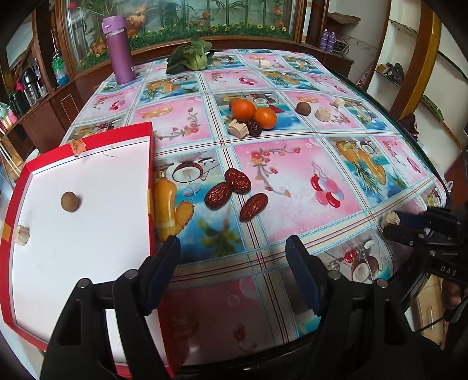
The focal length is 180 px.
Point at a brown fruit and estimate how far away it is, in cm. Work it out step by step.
Pixel: (257, 202)
Edges: (239, 218), (266, 195)
Apparent size = √((266 − 239)² + (218 − 195)²) = 35 px
Real size ≈ 3.3 cm
Depth = focal length × real size ÷ apparent size = 180 × 3.3 ÷ 35 = 17.0 cm
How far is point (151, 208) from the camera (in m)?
0.142
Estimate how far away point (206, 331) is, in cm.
10.5
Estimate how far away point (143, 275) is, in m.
0.072
